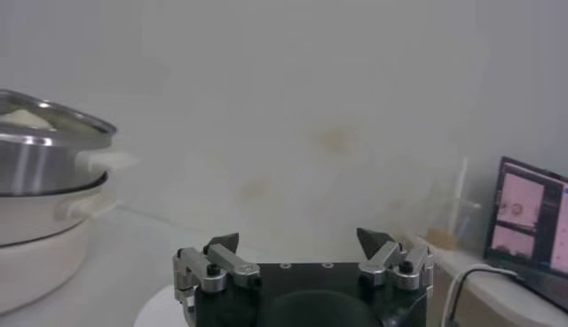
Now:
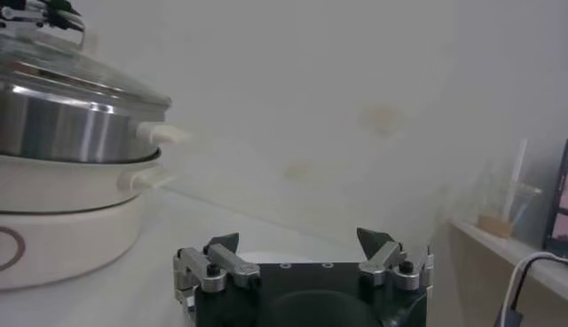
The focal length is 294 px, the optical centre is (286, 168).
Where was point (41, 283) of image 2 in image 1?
out of view
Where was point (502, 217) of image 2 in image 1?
[448, 230]
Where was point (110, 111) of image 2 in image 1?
[47, 143]
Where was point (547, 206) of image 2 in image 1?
[486, 219]
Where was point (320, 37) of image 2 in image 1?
[276, 61]
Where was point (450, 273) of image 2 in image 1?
hidden
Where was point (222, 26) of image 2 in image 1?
[180, 47]
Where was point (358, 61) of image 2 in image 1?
[312, 84]
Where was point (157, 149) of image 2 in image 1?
[103, 174]
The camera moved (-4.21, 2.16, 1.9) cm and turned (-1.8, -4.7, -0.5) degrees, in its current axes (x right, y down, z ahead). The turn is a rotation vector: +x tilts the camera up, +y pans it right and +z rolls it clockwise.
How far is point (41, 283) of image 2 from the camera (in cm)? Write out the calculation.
Same point in image 1: out of view, so can't triangulate
Estimated depth ≈ 31.4 cm
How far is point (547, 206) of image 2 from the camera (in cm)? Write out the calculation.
Same point in image 1: (486, 219)
Lens distortion: small
Without the rotation = (486, 219) rotated by (1.8, 4.7, 0.5) degrees = (522, 214)
Disparity in x = 522 − 547 = -25 px
Pixels from centre = 522 − 286 = 236 px
Depth = (focal length × move right − pixels from centre × move ahead) / disparity = (294 × (-4.21) − 236 × 1.9) / (-25) = (-1237.74 − 448.4) / (-25) = -1686.14 / (-25) = 67.4 cm
